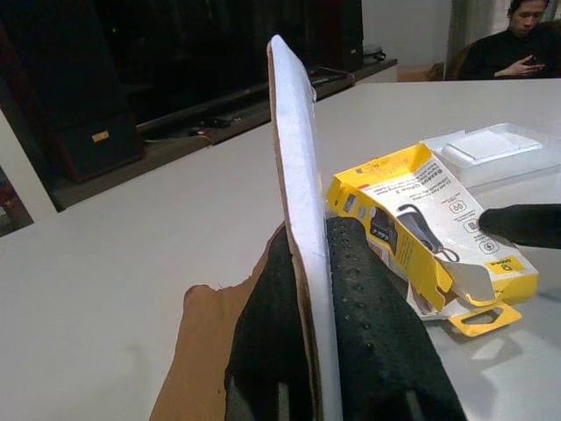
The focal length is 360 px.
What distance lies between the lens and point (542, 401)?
0.646ft

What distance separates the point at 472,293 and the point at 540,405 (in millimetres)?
67

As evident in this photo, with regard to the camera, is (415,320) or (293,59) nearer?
(415,320)

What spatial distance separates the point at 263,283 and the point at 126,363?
0.260 meters

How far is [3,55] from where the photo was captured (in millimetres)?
869

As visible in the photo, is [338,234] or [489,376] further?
[489,376]

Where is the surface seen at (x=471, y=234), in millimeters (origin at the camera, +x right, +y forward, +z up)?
(143, 264, -19)

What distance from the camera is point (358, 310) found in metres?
0.060

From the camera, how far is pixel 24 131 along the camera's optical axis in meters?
1.017

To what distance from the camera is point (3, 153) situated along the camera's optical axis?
84.1 centimetres

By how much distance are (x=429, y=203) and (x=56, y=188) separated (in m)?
1.030

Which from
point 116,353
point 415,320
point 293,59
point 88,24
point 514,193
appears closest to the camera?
point 415,320

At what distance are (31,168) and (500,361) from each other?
3.382 ft

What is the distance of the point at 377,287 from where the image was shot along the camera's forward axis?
6.5cm

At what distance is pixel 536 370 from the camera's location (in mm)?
212

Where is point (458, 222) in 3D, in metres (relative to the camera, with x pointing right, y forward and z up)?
(0.140, 0.277, -0.010)

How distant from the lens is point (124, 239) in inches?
18.07

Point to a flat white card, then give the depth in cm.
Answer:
[298, 131], 6.9 cm
